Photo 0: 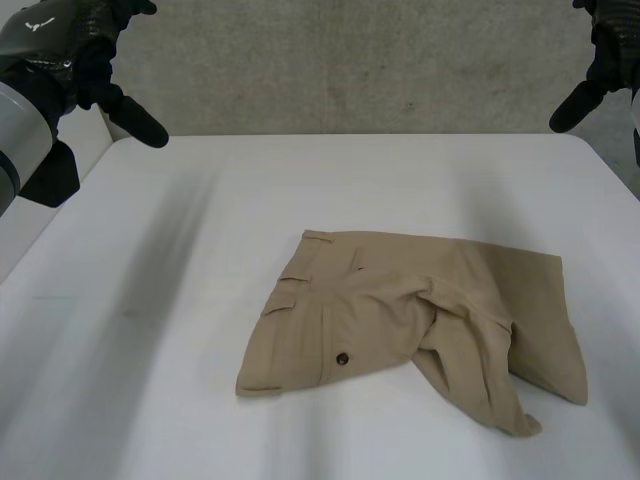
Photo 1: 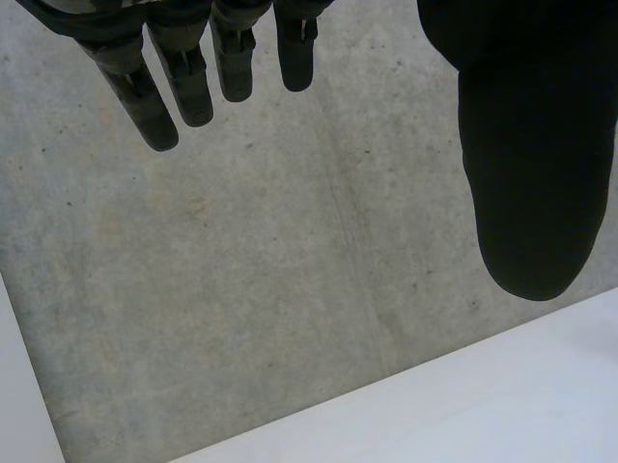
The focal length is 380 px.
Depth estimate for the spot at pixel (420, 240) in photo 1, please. About 73.5 centimeters.
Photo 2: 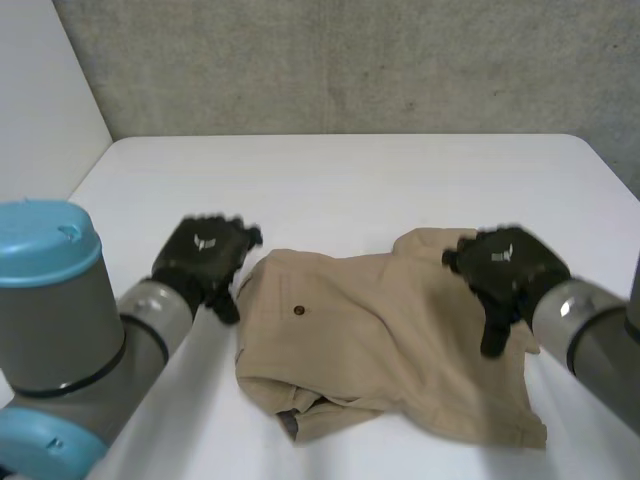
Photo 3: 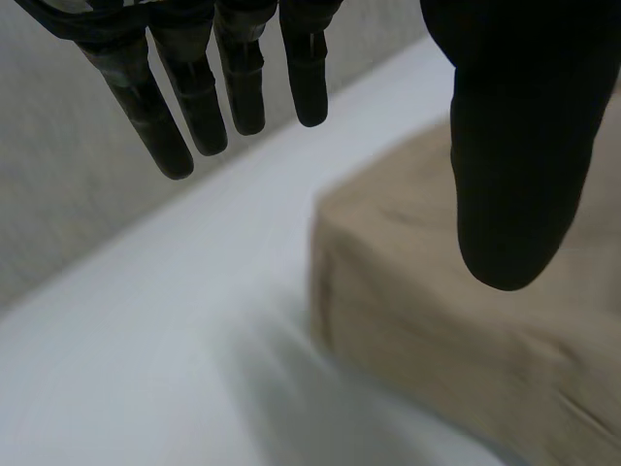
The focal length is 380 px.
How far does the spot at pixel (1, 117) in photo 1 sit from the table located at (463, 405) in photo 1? I'd say 84.0 centimeters.
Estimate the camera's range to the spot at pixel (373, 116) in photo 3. Approximately 63.0 centimeters.
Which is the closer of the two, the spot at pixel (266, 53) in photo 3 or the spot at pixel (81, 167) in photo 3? The spot at pixel (81, 167) in photo 3 is in front.
